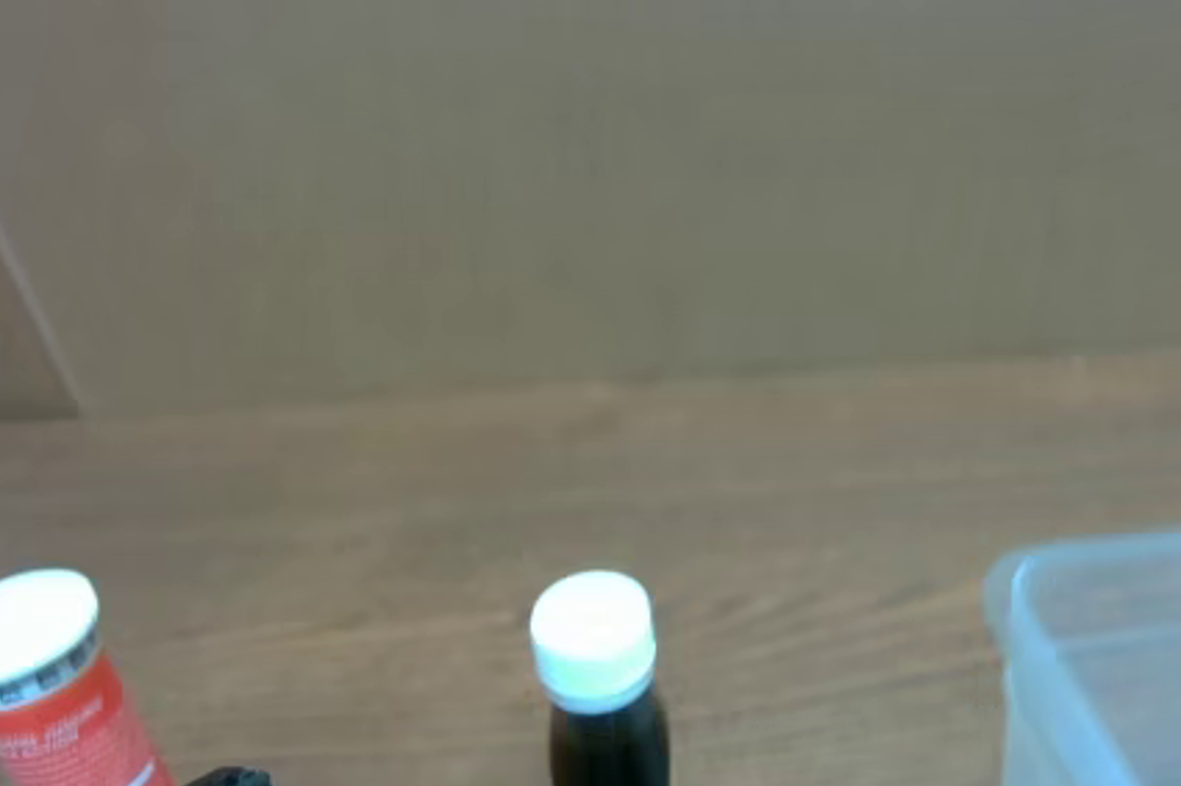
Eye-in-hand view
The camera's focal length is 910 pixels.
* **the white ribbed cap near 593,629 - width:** 2.9 centimeters
